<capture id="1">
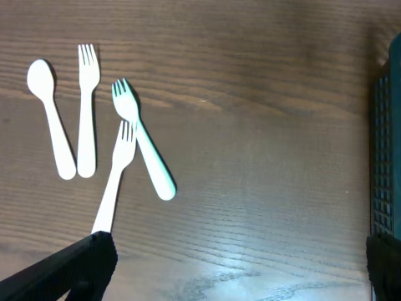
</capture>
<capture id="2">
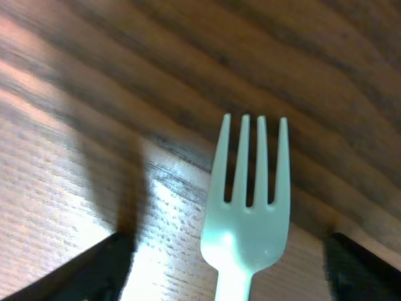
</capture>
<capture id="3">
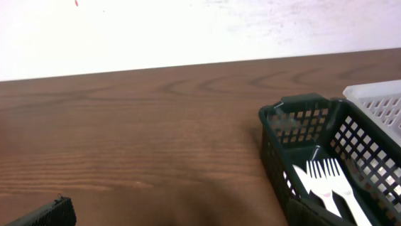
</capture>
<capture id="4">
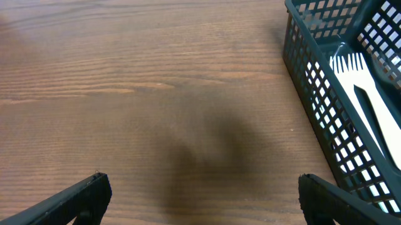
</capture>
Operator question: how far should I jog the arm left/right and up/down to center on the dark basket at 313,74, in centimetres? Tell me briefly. 12.4 centimeters to the right and 1.2 centimeters up, roughly.
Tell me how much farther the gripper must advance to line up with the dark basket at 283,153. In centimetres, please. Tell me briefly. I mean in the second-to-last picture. 14.8 centimeters from the fingertips.
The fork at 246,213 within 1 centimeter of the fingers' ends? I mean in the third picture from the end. No
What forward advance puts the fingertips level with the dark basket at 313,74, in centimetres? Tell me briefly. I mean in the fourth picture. 14.8 centimeters.
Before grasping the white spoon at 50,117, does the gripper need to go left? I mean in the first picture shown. Yes
